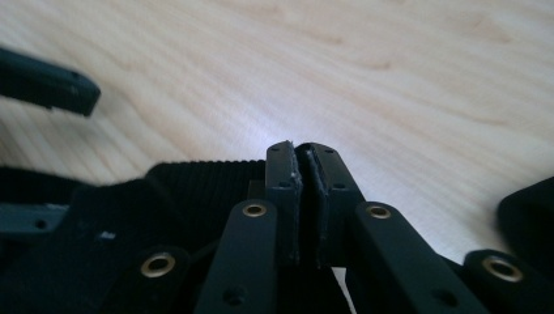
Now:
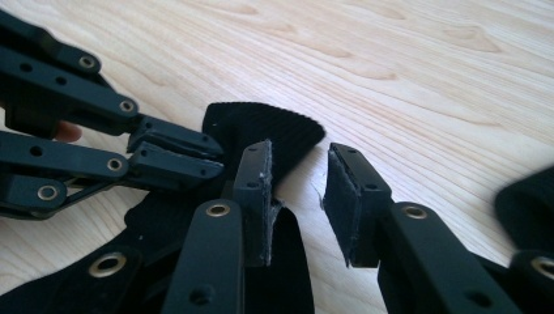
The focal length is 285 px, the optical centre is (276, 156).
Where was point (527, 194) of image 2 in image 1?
[537, 205]
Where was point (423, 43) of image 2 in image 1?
[424, 30]
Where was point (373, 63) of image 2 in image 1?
[366, 50]
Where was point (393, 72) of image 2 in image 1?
[389, 61]
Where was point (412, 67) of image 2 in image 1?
[410, 55]
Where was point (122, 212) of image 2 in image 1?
moved
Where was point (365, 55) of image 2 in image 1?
[358, 41]
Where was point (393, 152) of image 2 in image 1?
[385, 150]
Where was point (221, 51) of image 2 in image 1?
[198, 32]
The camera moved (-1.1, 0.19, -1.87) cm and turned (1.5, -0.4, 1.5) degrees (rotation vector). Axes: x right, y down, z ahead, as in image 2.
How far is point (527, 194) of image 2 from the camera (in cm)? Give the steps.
In image 1: (537, 205)
Lens distortion: small
Without the rotation = (537, 205) rotated by (-1.5, 0.4, -1.5) degrees = (543, 206)
Shift in x = 543 - 527 = 16 px
Pixels from centre = 543 - 276 = 267 px
Depth = (focal length * move right - pixels from centre * move ahead) / shift = (285 * (-1.1) - 267 * (-1.87)) / 16 = (-313.5 - (-499.29)) / 16 = 185.79 / 16 = 11.6 cm
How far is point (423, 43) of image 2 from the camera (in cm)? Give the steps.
In image 1: (424, 30)
Lens distortion: small
Without the rotation = (424, 30) rotated by (-1.5, 0.4, -1.5) degrees = (422, 35)
Shift in y = 35 - 43 = -8 px, too small to triangulate
Depth by eye ≈ 19.6 cm
